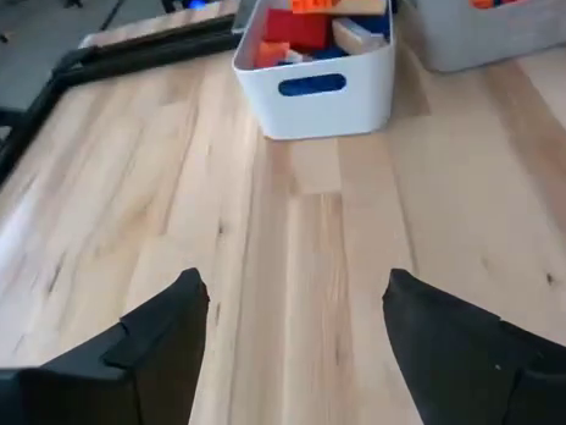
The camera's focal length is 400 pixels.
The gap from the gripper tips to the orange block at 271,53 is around 0.331 meters.
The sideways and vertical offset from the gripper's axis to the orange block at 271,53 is 0.002 meters to the right and 0.080 meters up.
